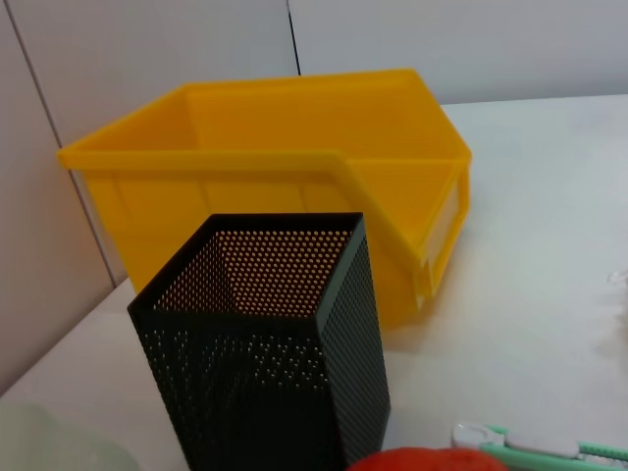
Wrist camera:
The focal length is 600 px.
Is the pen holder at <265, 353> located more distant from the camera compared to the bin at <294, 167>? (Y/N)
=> N
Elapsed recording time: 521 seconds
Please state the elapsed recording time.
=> The elapsed recording time is 521 seconds.
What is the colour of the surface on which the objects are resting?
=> White
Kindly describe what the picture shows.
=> The picture shows a square black mesh holder in front of a large open yellow plastic container on a white surface, with a red object and a green and white item partly visible along the bottom edge.
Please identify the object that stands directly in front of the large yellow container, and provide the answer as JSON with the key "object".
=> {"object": "black mesh pen holder"}
